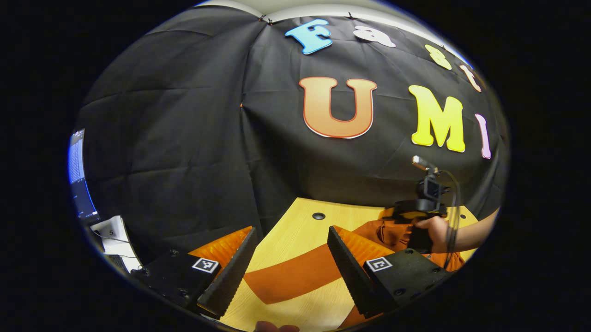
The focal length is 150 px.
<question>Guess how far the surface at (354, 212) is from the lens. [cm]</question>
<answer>~59.4 centimeters.</answer>
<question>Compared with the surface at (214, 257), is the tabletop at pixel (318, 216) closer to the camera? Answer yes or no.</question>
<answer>No.</answer>
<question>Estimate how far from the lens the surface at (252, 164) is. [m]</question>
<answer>~0.701 meters.</answer>
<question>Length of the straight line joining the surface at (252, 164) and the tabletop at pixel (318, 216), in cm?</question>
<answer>~41.3 centimeters.</answer>
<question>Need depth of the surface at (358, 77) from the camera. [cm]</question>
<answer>~48.4 centimeters.</answer>
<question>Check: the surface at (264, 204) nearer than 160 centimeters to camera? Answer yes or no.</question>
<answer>Yes.</answer>
